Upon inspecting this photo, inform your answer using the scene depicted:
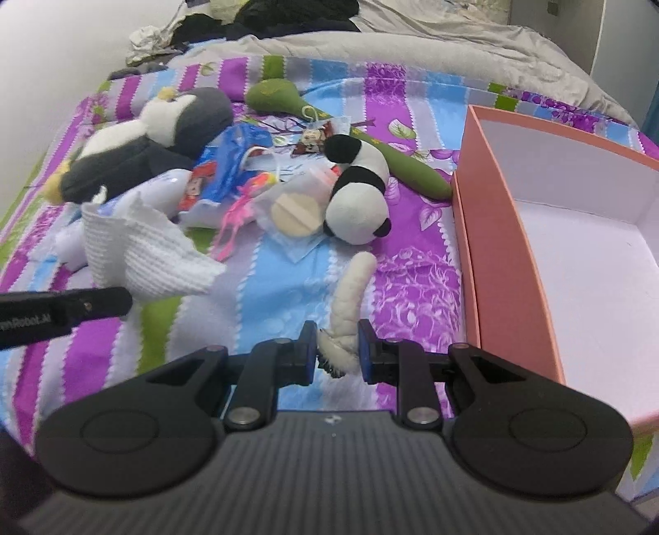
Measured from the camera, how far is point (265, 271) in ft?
0.935

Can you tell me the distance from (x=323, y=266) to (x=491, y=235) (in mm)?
153

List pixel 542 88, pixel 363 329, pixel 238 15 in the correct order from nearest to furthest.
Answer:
pixel 363 329 → pixel 542 88 → pixel 238 15

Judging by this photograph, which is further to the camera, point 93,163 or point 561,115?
point 561,115

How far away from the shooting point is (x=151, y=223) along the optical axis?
0.162 metres

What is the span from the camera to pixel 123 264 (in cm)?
16.0

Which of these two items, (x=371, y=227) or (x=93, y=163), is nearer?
(x=371, y=227)

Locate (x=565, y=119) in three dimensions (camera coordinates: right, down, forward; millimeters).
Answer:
(498, -292, 474)

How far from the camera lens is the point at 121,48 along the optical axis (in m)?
1.137

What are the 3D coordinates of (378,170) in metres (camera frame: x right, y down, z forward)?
(0.042, -0.082, 0.289)

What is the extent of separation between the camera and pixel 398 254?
0.950 ft

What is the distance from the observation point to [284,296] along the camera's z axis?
0.263 m

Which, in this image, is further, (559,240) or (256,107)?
(256,107)

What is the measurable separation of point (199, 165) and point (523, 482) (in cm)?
42.0

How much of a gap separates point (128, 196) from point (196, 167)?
0.099 meters

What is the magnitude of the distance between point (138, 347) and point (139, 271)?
12.2cm

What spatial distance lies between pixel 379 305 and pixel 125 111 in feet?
2.583

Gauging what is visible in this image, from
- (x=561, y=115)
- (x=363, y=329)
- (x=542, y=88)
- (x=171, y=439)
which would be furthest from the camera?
(x=542, y=88)

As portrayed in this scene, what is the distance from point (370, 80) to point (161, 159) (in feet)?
1.284

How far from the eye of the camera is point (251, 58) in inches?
21.42

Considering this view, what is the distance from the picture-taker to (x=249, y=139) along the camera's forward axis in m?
0.339

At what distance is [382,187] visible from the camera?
286mm

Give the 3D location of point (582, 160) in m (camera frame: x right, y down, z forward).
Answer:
(0.302, -0.114, 0.270)
